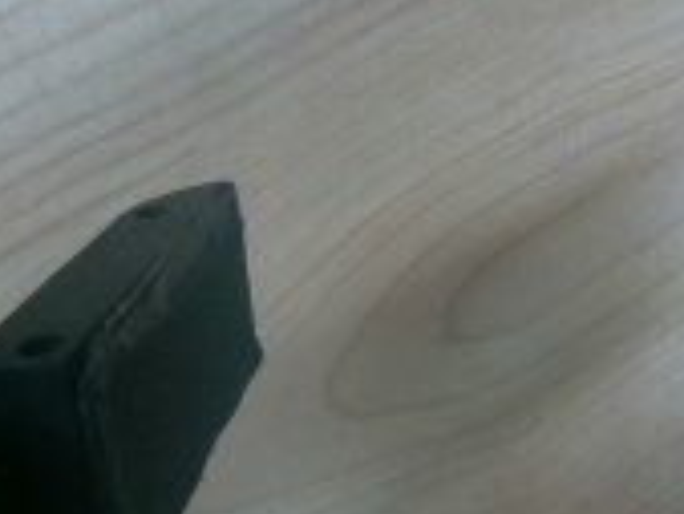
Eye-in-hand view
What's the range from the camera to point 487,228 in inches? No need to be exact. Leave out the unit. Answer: 5
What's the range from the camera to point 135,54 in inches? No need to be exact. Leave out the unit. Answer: 6
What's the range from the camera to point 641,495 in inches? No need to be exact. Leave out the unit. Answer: 5
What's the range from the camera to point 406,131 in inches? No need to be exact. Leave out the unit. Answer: 5
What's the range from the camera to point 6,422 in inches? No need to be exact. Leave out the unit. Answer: 3
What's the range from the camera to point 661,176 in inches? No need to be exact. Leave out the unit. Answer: 5
